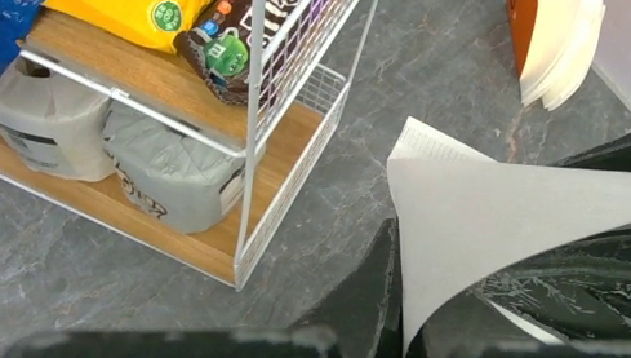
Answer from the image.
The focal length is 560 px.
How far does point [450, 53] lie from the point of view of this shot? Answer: Roughly 25.7 inches from the viewpoint.
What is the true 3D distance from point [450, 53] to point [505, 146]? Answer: It comes to 5.3 inches.
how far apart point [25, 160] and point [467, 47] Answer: roughly 18.6 inches
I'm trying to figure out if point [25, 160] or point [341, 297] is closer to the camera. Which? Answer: That's point [341, 297].
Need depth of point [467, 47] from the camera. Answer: 26.0 inches, roughly.
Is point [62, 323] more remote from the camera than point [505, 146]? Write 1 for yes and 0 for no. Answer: 0
